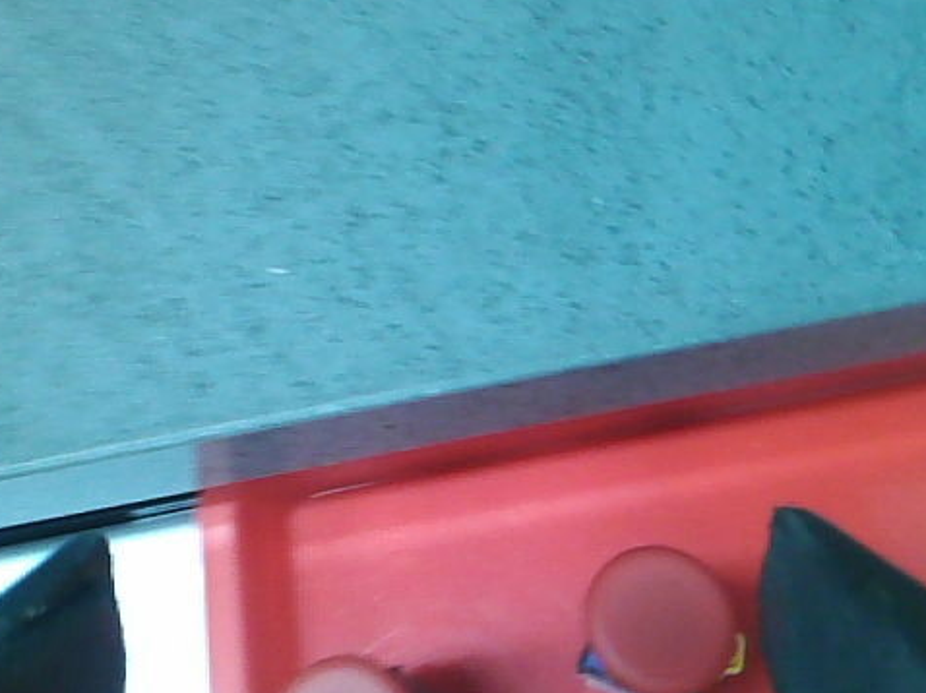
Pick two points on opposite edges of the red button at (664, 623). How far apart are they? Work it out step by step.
Actual size ≈ 3.5 cm
Endpoints: (587, 623), (735, 623)
Size in pixels = 735 - 587 = 148 px
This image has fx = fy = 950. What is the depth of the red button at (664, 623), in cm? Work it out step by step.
Distance from the camera = focal length · actual size / size in pixels = 950 · 3.5 / 148 = 22.5 cm
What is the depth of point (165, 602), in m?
0.339
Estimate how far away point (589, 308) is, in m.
0.259
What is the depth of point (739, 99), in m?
0.278
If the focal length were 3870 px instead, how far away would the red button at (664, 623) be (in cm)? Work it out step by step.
Distance from the camera = focal length · actual size / size in pixels = 3870 · 3.5 / 148 = 91.5 cm
